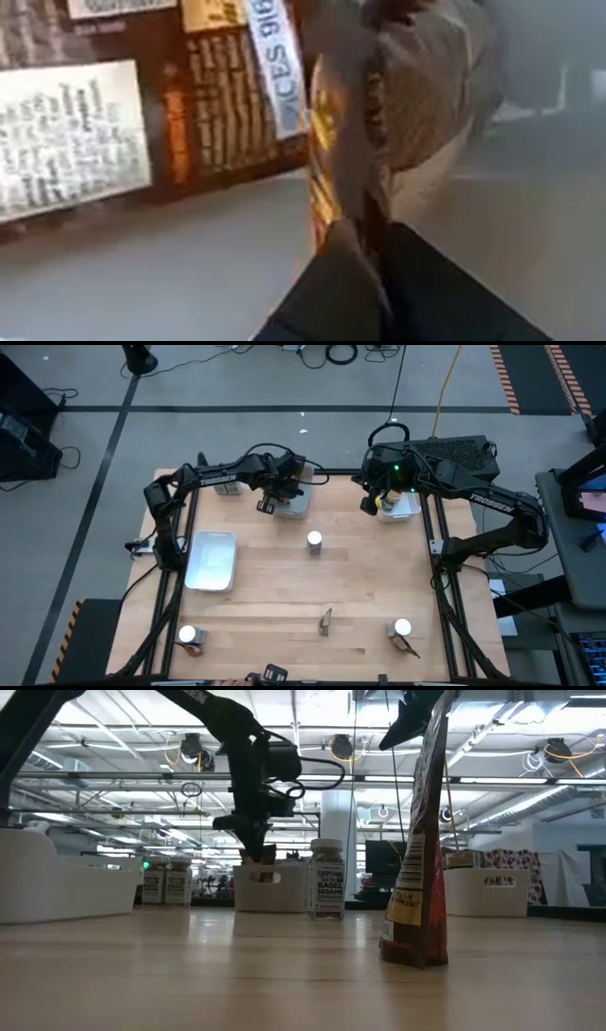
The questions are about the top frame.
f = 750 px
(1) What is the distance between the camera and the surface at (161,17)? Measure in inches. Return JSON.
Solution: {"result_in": 6.7}
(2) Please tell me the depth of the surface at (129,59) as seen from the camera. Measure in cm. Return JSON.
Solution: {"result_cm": 17.0}
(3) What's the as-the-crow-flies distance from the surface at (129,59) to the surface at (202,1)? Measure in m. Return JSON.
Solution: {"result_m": 0.021}
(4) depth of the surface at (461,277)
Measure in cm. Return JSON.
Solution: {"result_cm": 8.3}
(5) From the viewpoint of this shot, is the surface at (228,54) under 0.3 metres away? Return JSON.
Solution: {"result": true}
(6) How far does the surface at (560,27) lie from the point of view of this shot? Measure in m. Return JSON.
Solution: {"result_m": 0.173}
